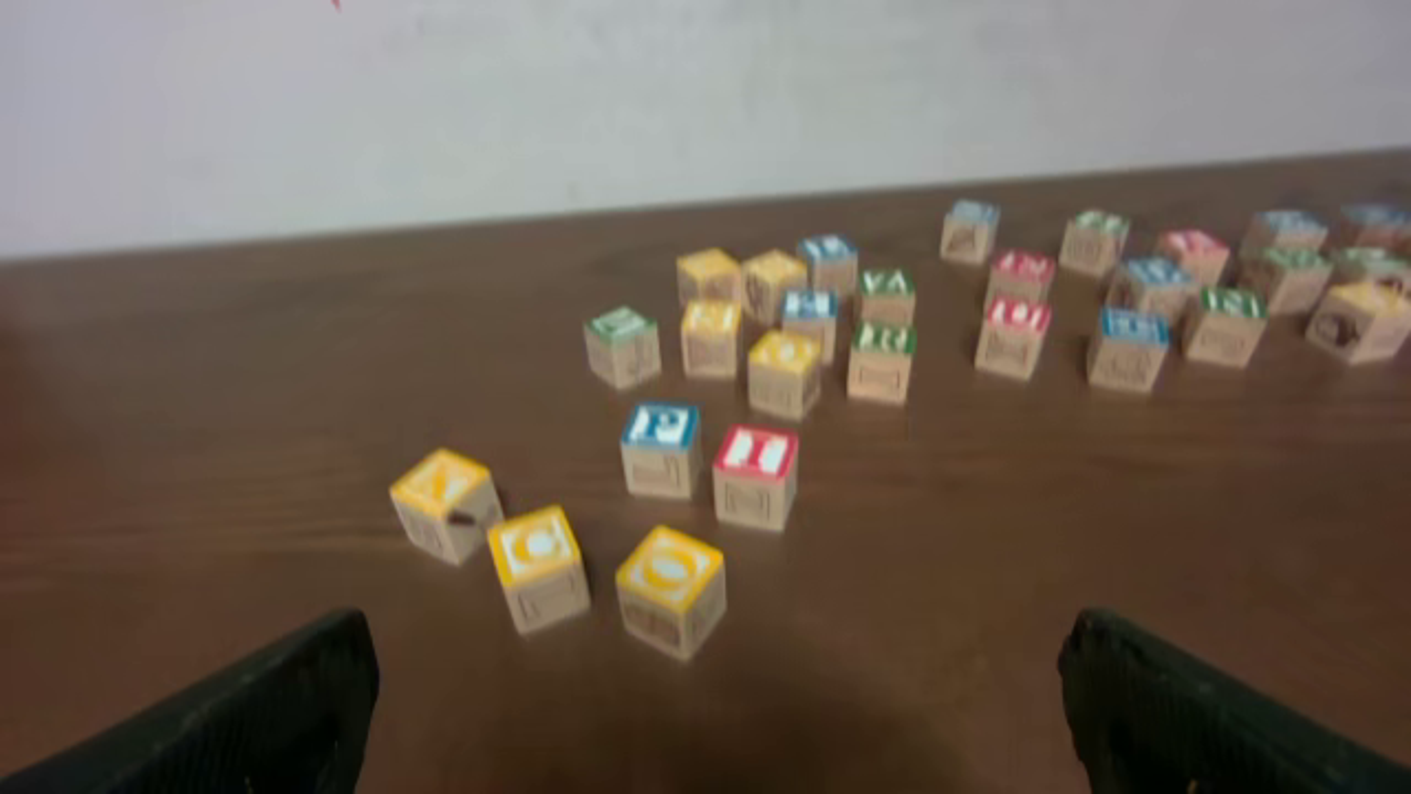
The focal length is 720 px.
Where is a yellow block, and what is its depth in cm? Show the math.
Pixel: (673, 563)
Opposite edges: (633, 552), (703, 585)
Span in pixels = sqrt((703 - 633)**2 + (585 - 552)**2) = 77 px
Real span ~ 2.9 cm
Depth = focal length * real span / span in pixels = 720 * 2.9 / 77 = 27.1 cm
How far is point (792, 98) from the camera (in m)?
0.555
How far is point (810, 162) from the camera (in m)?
0.586
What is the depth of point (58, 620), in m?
0.285
